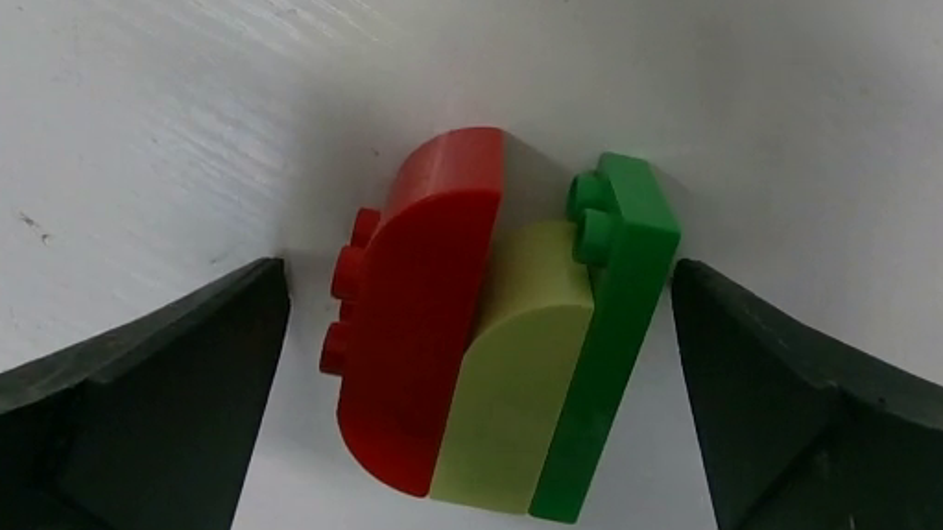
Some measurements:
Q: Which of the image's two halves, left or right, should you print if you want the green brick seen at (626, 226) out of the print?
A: left
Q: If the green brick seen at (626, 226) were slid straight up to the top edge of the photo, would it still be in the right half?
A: yes
